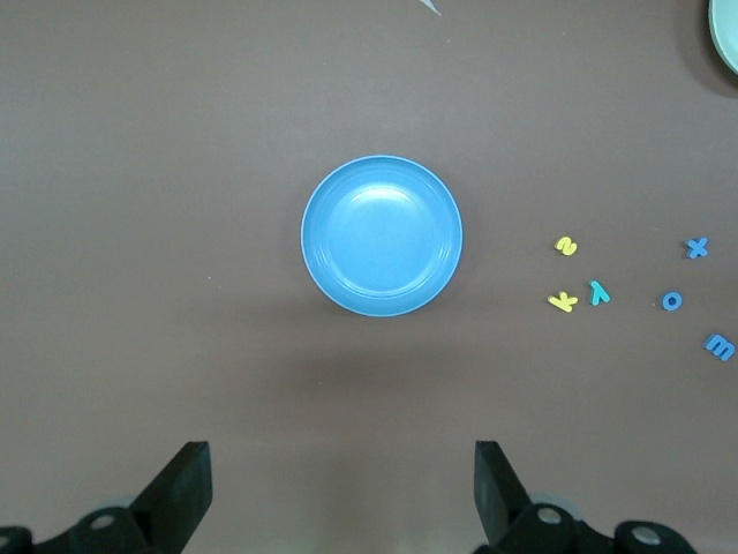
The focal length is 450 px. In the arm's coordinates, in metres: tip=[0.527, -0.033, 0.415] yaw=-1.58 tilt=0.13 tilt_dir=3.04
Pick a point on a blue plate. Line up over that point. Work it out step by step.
Blue plate: pixel (382, 236)
Spot straight below the gripper: (368, 262)
Gap right in the picture ≈ 0.018 m
Gap up in the picture ≈ 0.032 m
Picture right, in the arm's axes = (cos(yaw), sin(yaw)) = (cos(-1.58), sin(-1.58)) = (-0.009, -1.000)
Picture up, in the arm's axes = (-sin(yaw), cos(yaw)) = (1.000, -0.009)
Move = gap right × picture right + gap up × picture up = 0.018 × (-0.009, -1.000) + 0.032 × (1.000, -0.009) = (0.032, -0.018) m
Goal = tip + move = (0.527, -0.033) + (0.032, -0.018) = (0.559, -0.051) m
Distance to move = √(0.032² + (-0.018)²) = 0.037 m
Lined up before the move (within 0.02 m)? 0.037 ≥ 0.02, so no
